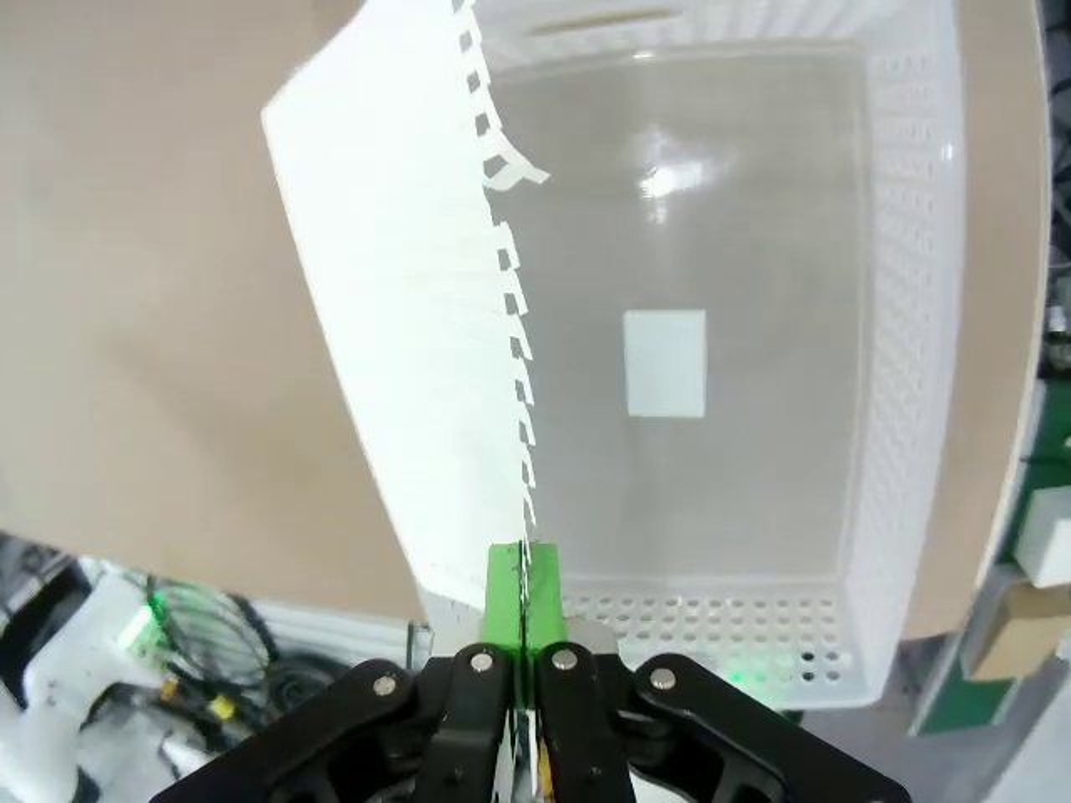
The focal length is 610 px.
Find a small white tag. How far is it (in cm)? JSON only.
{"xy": [665, 363], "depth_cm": 26.4}
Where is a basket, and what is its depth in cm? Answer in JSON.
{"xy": [912, 335], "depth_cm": 18.5}
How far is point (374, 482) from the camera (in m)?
0.342
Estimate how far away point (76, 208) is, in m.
0.314
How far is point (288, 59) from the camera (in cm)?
24.1
